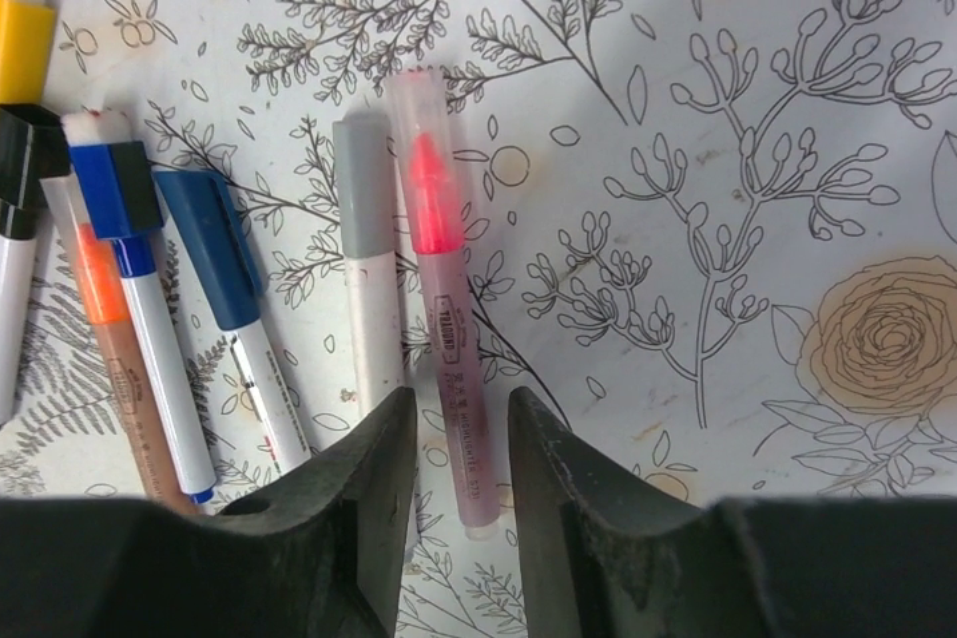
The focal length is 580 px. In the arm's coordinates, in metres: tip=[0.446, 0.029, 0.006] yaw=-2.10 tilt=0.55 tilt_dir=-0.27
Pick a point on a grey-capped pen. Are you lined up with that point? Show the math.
Grey-capped pen: at (362, 201)
Where the gripper would land: (460, 398)
Offset right in the picture ~ -0.023 m
Offset up in the picture ~ 0.050 m
Picture right, in the arm's axes = (cos(yaw), sin(yaw)) = (cos(-2.10), sin(-2.10)) = (-0.505, -0.863)
Picture up, in the arm's axes = (-sin(yaw), cos(yaw)) = (0.863, -0.505)
Move = offset right * picture right + offset up * picture up = -0.023 * (-0.505, -0.863) + 0.050 * (0.863, -0.505) = (0.055, -0.005) m
New position = tip + move = (0.446, 0.029) + (0.055, -0.005) = (0.501, 0.024) m
Length of the move = sqrt(0.055**2 + (-0.005)**2) = 0.055 m
Lined up (within 0.02 m)? 0.055 >= 0.02, so no
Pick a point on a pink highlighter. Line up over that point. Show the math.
Pink highlighter: at (443, 288)
Where the gripper would land: (460, 398)
Offset right in the picture ~ -0.004 m
Offset up in the picture ~ 0.030 m
Picture right, in the arm's axes = (cos(yaw), sin(yaw)) = (cos(-2.10), sin(-2.10)) = (-0.505, -0.863)
Picture up, in the arm's axes = (-sin(yaw), cos(yaw)) = (0.863, -0.505)
Move = offset right * picture right + offset up * picture up = -0.004 * (-0.505, -0.863) + 0.030 * (0.863, -0.505) = (0.028, -0.012) m
New position = tip + move = (0.446, 0.029) + (0.028, -0.012) = (0.474, 0.017) m
Length of the move = sqrt(0.028**2 + (-0.012)**2) = 0.030 m
Lined up before the move (within 0.02 m)? 0.030 >= 0.02, so no
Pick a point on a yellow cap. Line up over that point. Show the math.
Yellow cap: at (6, 47)
Where the gripper would land: (460, 398)
Offset right in the picture ~ -0.105 m
Offset up in the picture ~ 0.086 m
Picture right, in the arm's axes = (cos(yaw), sin(yaw)) = (cos(-2.10), sin(-2.10)) = (-0.505, -0.863)
Picture up, in the arm's axes = (-sin(yaw), cos(yaw)) = (0.863, -0.505)
Move = offset right * picture right + offset up * picture up = -0.105 * (-0.505, -0.863) + 0.086 * (0.863, -0.505) = (0.127, 0.047) m
New position = tip + move = (0.446, 0.029) + (0.127, 0.047) = (0.573, 0.076) m
Length of the move = sqrt(0.127**2 + 0.047**2) = 0.135 m
Lined up before the move (within 0.02 m)? 0.135 >= 0.02, so no
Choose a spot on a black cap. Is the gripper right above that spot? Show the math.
Black cap: at (26, 161)
Where the gripper would land: (460, 398)
Offset right in the picture ~ -0.106 m
Offset up in the picture ~ 0.061 m
Picture right, in the arm's axes = (cos(yaw), sin(yaw)) = (cos(-2.10), sin(-2.10)) = (-0.505, -0.863)
Picture up, in the arm's axes = (-sin(yaw), cos(yaw)) = (0.863, -0.505)
Move = offset right * picture right + offset up * picture up = -0.106 * (-0.505, -0.863) + 0.061 * (0.863, -0.505) = (0.106, 0.061) m
New position = tip + move = (0.446, 0.029) + (0.106, 0.061) = (0.552, 0.090) m
Length of the move = sqrt(0.106**2 + 0.061**2) = 0.122 m
Lined up (within 0.02 m)? 0.122 >= 0.02, so no
